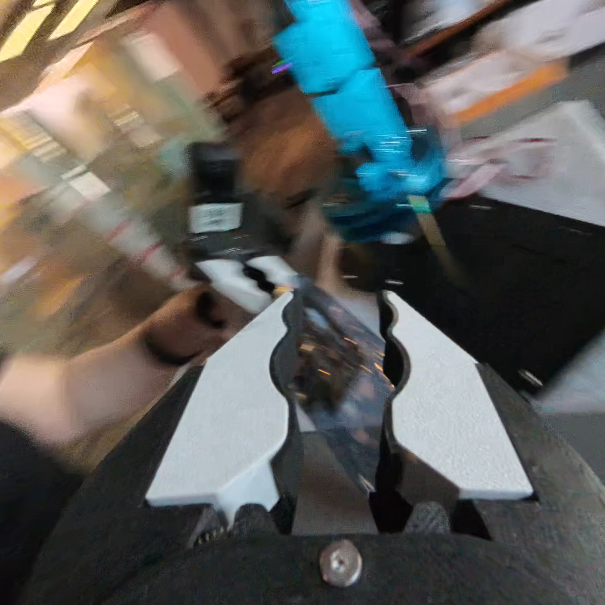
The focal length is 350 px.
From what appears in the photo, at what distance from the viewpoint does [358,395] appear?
0.180 metres

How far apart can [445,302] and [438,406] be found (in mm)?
193

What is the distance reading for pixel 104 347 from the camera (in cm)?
43.8

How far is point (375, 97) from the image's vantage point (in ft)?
0.836

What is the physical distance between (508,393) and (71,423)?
476mm

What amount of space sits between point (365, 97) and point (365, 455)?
9.43 inches

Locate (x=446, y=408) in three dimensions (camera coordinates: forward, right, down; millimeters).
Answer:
(75, 34, 25)

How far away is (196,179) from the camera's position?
317 mm

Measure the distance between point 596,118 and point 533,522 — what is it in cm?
38.8

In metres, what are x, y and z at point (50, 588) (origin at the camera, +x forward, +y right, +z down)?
(0.054, -0.036, 0.042)

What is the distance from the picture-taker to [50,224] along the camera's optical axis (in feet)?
7.756

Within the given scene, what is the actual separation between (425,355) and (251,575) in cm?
6.5

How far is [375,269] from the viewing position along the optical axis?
0.326 m

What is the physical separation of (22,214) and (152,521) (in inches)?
108.04

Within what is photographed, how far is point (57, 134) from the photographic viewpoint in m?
2.575

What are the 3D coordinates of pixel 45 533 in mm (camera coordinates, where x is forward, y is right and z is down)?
(273, -185, 172)

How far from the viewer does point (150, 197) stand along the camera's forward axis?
9.844 ft

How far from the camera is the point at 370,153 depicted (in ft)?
0.914
